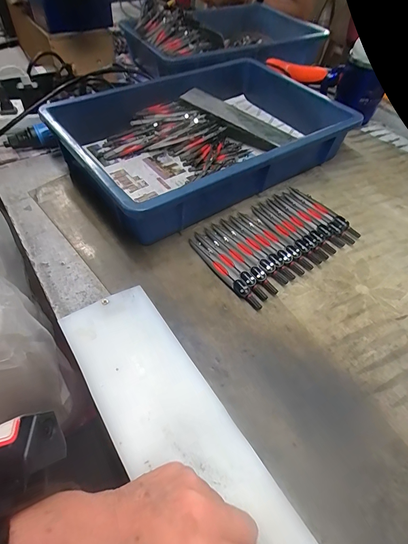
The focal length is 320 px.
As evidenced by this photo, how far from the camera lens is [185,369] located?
0.31m

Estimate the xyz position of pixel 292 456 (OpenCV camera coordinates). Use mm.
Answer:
(76, 157, 276)

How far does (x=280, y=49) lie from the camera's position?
2.359 ft

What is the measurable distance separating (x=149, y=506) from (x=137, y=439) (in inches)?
3.76

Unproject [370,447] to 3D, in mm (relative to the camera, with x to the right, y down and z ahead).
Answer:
(147, 155, 285)

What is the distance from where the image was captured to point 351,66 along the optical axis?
59.9 centimetres

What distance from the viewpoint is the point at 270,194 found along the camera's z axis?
1.668 ft

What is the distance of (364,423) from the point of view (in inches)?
11.73

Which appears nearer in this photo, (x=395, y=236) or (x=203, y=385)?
(x=203, y=385)

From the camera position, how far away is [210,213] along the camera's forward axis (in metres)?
0.45

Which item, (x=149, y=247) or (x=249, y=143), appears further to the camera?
(x=249, y=143)

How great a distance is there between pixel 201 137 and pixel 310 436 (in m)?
0.47

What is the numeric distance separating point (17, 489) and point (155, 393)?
0.14m

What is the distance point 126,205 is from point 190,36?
55.1 cm

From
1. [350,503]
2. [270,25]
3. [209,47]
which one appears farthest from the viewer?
[270,25]

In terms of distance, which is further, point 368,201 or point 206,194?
point 368,201

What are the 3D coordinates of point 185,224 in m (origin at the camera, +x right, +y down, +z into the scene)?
(-0.025, -0.063, 0.431)

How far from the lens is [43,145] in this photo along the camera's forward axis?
0.54m

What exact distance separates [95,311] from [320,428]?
0.815ft

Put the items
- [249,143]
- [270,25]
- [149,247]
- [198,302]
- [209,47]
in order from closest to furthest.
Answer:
[198,302]
[149,247]
[249,143]
[209,47]
[270,25]

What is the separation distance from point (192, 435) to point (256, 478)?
0.06m

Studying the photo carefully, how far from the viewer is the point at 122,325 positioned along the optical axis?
33.2cm

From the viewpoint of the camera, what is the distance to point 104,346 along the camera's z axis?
316mm
